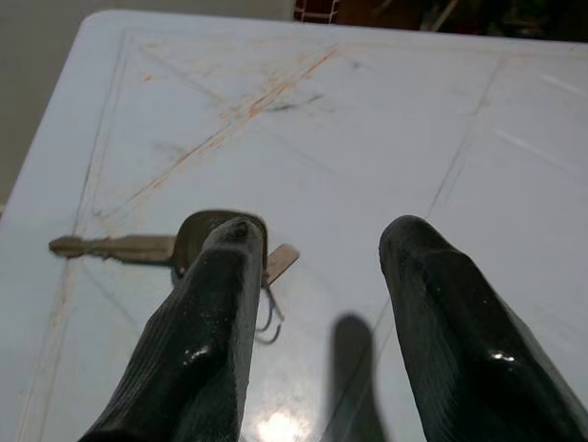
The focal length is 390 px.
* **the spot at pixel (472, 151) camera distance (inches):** 8.6
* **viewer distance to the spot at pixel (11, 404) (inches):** 4.2
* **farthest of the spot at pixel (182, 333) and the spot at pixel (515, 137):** spot at pixel (515, 137)
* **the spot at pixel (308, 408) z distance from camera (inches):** 4.6
